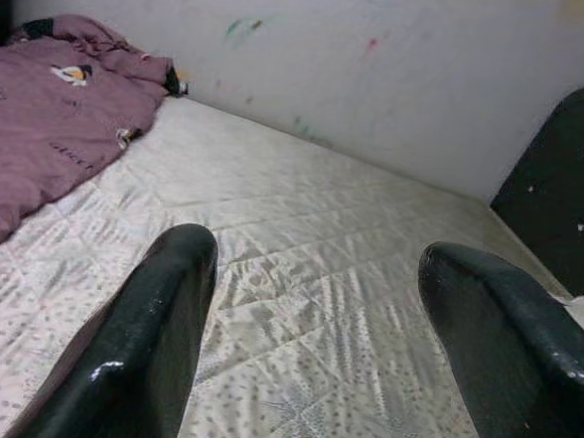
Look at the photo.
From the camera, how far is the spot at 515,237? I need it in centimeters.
141 cm
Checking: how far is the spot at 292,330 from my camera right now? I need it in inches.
25 in
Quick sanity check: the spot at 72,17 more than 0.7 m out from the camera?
Yes
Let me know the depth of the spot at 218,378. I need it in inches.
20 in
